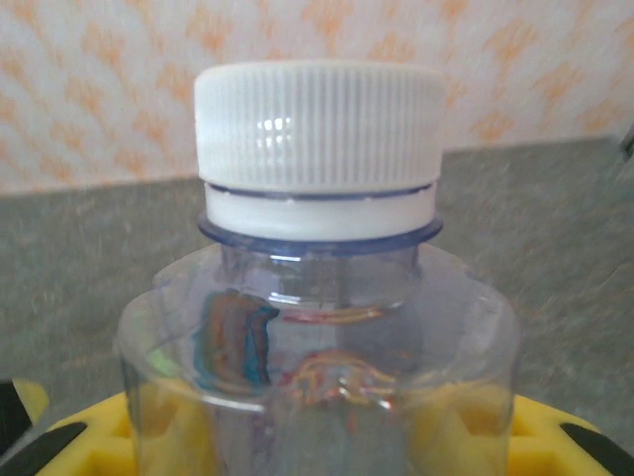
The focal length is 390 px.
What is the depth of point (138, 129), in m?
0.586
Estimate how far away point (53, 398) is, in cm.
45.0
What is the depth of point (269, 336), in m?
0.094
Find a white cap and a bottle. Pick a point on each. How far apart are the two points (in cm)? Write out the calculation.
White cap: pixel (320, 151), depth ≈ 8.1 cm
Bottle: pixel (311, 178), depth ≈ 8.2 cm
Offset across the image ≈ 0.6 cm
Depth offset = 8.2 - 8.1 = 0.1 cm
Total distance = √(offset across the image² + depth offset²) = √(0.6² + 0.1²) = 0.6 cm
